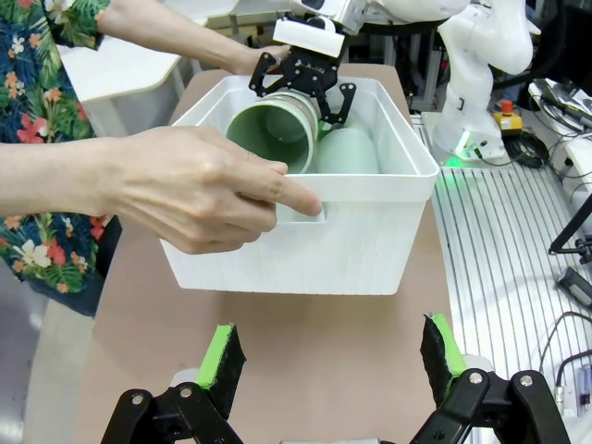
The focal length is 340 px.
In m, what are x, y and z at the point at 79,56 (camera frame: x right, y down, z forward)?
(-1.061, -0.832, 1.238)

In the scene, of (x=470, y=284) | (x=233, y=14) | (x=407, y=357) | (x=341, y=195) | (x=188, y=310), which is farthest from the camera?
(x=233, y=14)

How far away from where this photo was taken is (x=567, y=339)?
53.2 cm

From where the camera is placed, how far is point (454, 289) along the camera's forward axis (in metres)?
0.643

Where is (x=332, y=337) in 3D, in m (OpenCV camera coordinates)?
(0.052, 0.161, 0.477)

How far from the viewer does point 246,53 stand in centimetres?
47.5

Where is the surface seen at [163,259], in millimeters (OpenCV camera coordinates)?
(-242, 57, 574)

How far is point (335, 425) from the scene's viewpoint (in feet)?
1.325

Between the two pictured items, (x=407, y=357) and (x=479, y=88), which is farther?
(x=479, y=88)

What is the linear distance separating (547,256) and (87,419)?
3.325 ft

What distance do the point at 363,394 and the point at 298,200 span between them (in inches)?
13.17

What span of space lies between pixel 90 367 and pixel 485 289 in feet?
2.566

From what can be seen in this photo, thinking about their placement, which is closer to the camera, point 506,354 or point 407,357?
point 407,357

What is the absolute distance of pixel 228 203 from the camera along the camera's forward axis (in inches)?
8.07

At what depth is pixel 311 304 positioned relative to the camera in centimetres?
50.9

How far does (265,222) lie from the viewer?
0.226 meters

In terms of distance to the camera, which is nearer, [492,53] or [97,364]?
[97,364]

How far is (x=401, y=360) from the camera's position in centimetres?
44.7

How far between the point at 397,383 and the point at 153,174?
0.416 m

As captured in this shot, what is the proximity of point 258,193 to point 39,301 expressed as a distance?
2098 millimetres

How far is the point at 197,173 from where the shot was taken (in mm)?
191

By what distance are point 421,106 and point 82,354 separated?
2.453 meters

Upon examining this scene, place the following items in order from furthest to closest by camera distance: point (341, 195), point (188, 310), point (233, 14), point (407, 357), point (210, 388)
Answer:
point (233, 14) → point (188, 310) → point (407, 357) → point (341, 195) → point (210, 388)
